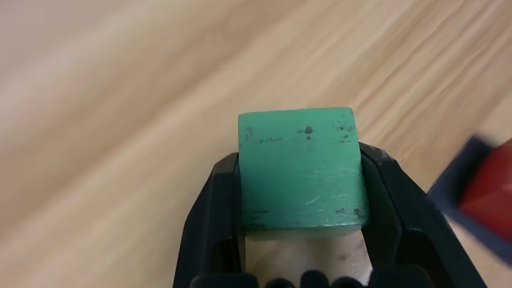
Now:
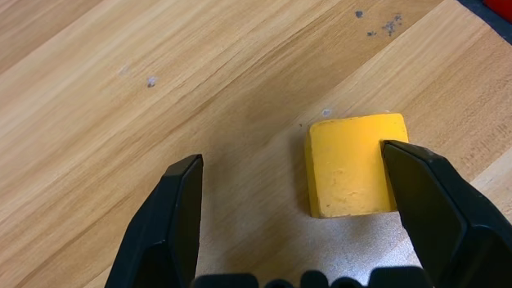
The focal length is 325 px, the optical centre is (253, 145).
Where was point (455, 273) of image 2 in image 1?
on the gripper
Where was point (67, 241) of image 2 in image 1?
out of view
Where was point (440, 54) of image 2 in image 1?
hidden
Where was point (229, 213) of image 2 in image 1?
out of view
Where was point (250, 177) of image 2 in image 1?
out of view
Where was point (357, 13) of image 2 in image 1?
hidden
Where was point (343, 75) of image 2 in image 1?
out of view
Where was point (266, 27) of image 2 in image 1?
hidden
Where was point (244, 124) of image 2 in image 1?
out of view
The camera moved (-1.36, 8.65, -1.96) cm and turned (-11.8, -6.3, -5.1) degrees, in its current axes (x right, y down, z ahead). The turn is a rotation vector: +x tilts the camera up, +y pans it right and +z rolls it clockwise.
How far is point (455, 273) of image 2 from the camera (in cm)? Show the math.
Match in image 1: it moves with the camera, so can't triangulate
Depth by eye ~ 8.2 cm
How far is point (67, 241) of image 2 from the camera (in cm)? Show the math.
Match in image 1: out of view, so can't triangulate
Depth by eye ~ 17.2 cm
